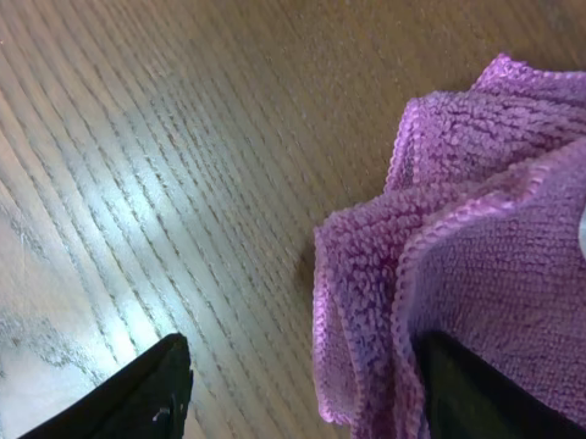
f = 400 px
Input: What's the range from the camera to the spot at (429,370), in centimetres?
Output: 8.9 centimetres.
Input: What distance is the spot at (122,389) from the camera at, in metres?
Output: 0.067 metres.
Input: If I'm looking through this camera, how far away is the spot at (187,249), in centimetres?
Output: 13.8 centimetres.
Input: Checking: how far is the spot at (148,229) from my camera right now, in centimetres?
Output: 14.0 centimetres.
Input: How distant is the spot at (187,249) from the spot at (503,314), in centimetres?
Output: 10.0 centimetres.
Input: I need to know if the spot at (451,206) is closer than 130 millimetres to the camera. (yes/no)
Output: Yes.
